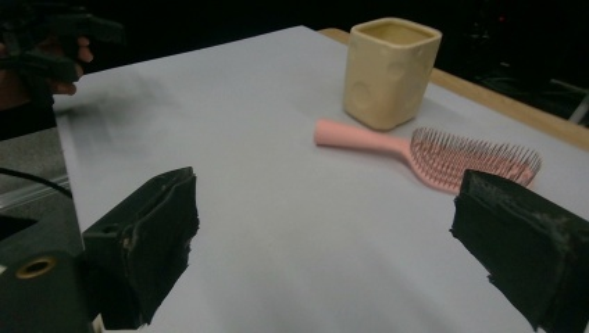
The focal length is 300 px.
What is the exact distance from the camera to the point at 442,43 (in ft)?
5.032

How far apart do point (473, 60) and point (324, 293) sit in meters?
1.974

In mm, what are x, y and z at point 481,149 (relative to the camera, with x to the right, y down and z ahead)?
(197, -18, 316)

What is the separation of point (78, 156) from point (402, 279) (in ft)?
1.198

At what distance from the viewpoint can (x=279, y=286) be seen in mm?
230

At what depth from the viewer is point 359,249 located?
10.01 inches

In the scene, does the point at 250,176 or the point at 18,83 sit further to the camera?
the point at 18,83

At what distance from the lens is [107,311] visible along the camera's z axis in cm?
6.3

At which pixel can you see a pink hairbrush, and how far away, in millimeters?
(429,147), 313 millimeters

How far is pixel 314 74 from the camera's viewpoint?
50.1cm

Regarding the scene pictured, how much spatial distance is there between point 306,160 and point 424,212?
13.2 cm

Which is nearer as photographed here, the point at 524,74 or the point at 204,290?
the point at 204,290

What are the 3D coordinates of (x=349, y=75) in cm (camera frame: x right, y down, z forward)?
(6.7, -11.0, 36.6)

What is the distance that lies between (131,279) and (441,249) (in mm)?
253

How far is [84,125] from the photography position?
39.1cm

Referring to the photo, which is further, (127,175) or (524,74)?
(524,74)

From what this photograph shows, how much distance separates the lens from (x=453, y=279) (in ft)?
0.764

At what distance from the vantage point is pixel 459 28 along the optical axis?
157.1cm

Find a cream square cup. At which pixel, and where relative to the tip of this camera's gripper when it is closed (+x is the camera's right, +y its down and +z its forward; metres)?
[389,71], offset (0.092, -0.107, 0.207)
